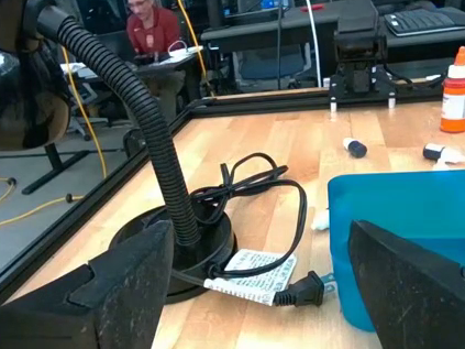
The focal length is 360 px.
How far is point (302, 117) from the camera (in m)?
0.697
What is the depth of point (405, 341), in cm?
8.0
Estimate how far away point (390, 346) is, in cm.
8.5
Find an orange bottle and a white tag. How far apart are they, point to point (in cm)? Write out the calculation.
Orange bottle: at (457, 82), depth ≈ 50.1 cm
White tag: at (257, 287), depth ≈ 28.3 cm
Gap in the image plane ≈ 37.2 cm
Depth gap = 50.1 − 28.3 = 21.8 cm
Distance = √(gap in the image plane² + depth gap²) = √(37.2² + 21.8²) = 43.1 cm
